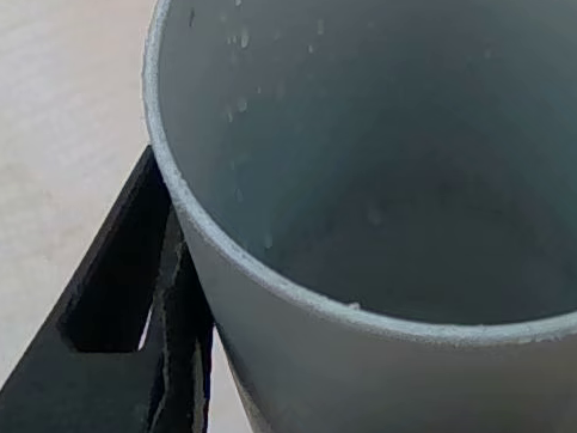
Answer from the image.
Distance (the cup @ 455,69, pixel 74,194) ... 16cm
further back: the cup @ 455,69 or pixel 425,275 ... pixel 425,275
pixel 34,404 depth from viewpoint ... 9cm
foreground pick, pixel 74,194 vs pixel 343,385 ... pixel 343,385
